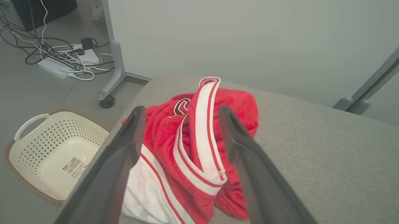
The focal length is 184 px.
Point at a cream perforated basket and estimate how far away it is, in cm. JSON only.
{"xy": [54, 149], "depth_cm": 65.6}
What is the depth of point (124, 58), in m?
0.837
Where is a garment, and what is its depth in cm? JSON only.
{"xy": [204, 131], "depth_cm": 21.6}
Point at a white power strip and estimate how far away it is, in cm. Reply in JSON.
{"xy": [54, 66], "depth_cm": 101.6}
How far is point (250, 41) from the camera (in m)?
0.619
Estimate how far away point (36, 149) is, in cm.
59.8
